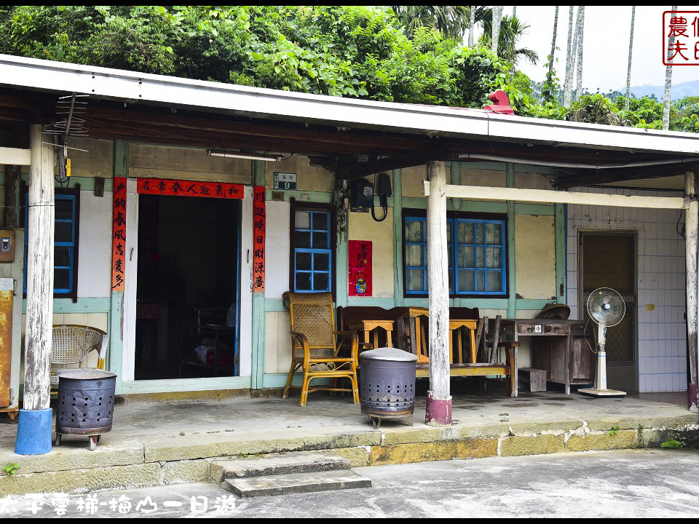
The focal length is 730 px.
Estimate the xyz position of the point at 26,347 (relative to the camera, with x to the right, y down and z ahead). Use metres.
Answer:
(-2.24, 0.59, 5.09)

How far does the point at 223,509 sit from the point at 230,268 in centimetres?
629

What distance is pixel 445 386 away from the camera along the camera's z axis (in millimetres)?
6344

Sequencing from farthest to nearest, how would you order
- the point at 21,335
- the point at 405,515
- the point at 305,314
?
the point at 305,314 → the point at 21,335 → the point at 405,515

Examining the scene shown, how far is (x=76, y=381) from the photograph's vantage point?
515cm

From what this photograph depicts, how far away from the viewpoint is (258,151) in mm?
7438

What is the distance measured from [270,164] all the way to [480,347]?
306 cm

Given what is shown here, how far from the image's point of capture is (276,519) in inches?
171

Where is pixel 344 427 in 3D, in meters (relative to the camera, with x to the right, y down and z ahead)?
(-0.04, 1.37, 6.07)

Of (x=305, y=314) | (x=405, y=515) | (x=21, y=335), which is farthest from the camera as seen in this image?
(x=305, y=314)

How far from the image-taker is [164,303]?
34.6ft

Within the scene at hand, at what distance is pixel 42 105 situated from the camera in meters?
5.05

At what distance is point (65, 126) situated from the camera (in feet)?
17.2

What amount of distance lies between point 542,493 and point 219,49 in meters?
9.36

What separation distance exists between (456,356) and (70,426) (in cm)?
428

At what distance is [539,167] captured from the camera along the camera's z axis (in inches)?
351

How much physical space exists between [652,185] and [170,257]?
7.08 m

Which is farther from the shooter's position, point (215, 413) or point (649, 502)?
point (215, 413)

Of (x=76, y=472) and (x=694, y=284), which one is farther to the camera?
(x=694, y=284)

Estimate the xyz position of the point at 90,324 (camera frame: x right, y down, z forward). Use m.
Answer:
(-2.41, 0.59, 6.85)

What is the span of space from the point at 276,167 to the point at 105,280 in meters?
2.08

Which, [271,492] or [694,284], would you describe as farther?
[694,284]

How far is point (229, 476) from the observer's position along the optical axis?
514 centimetres
